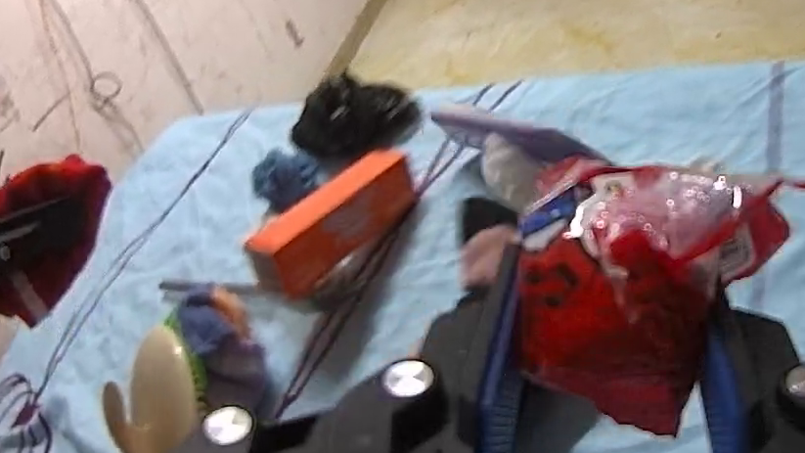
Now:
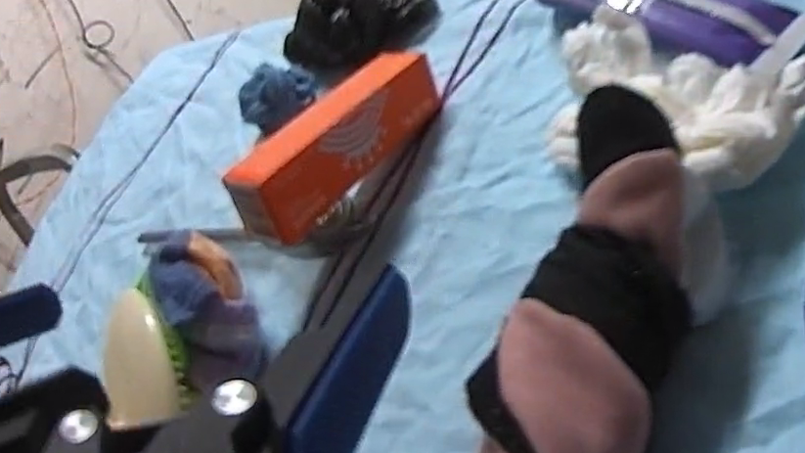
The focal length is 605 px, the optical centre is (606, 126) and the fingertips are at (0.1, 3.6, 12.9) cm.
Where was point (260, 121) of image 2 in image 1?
[271, 198]
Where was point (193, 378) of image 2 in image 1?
[210, 397]
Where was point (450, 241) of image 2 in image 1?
[420, 305]
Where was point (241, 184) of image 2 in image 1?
[259, 250]
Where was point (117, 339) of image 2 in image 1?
[146, 364]
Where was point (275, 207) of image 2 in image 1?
[286, 270]
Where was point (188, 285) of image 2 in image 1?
[211, 325]
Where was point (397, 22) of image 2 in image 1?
[386, 123]
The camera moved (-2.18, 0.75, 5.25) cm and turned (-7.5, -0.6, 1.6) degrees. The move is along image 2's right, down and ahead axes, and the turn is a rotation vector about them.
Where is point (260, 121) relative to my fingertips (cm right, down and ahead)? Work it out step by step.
Same point in image 1: (271, 198)
Lens distortion: too large to triangulate
Depth ≈ 23.3 cm
Right of the camera ≈ -15.1 cm
Down from the camera ≈ -0.2 cm
Offset = (right, down, depth) − fingertips = (-15.1, -0.2, 23.3) − (0.1, 3.6, 12.9) = (-15.2, -3.8, 10.4) cm
Would closing now pinch that exact spot? no
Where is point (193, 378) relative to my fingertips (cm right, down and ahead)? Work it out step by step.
Same point in image 1: (210, 397)
Lens distortion: too large to triangulate
Depth ≈ 14.4 cm
Right of the camera ≈ -13.0 cm
Down from the camera ≈ 7.9 cm
Offset = (right, down, depth) − fingertips = (-13.0, 7.9, 14.4) − (0.1, 3.6, 12.9) = (-13.1, 4.3, 1.5) cm
Would closing now pinch that exact spot? no
